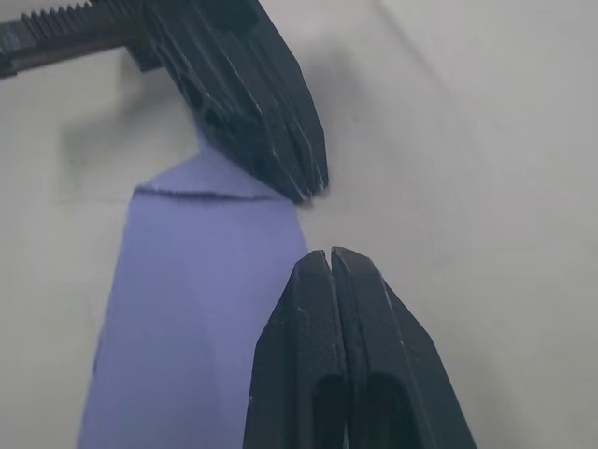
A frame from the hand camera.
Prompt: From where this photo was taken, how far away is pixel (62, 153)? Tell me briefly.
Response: 0.125 meters, roughly.

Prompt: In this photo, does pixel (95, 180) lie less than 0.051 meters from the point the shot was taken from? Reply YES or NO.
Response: NO.

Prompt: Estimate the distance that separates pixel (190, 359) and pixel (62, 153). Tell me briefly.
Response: Around 0.088 meters.

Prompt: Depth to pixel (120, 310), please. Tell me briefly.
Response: I'd say 0.095 meters.

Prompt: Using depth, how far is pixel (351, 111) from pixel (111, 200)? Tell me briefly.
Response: ~0.089 meters

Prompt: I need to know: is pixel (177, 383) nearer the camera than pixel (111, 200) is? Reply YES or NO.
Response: YES.

